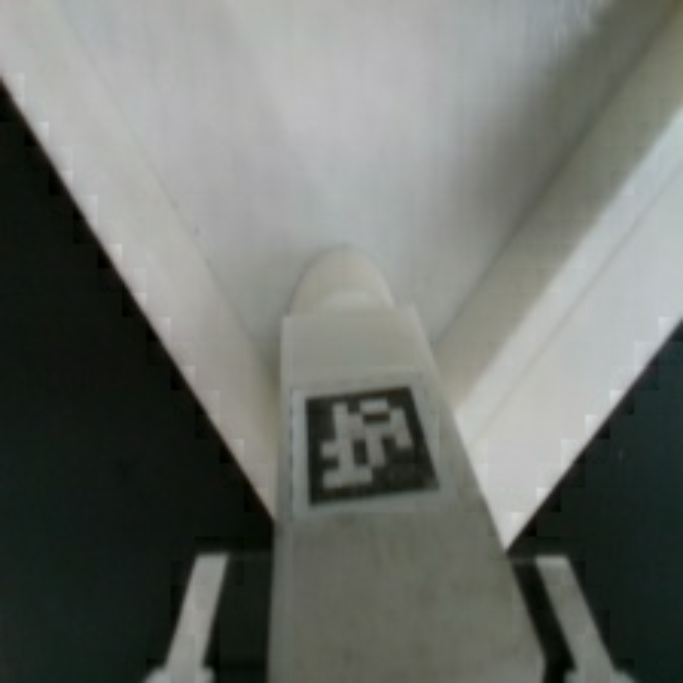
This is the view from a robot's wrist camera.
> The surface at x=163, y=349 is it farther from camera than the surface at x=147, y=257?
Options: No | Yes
Yes
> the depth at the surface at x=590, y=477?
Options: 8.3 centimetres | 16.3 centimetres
16.3 centimetres
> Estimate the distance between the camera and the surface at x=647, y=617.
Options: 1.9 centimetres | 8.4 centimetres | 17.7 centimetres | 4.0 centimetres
17.7 centimetres
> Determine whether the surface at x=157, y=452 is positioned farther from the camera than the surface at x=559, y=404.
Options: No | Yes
Yes
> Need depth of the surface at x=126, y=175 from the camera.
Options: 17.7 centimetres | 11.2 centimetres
11.2 centimetres
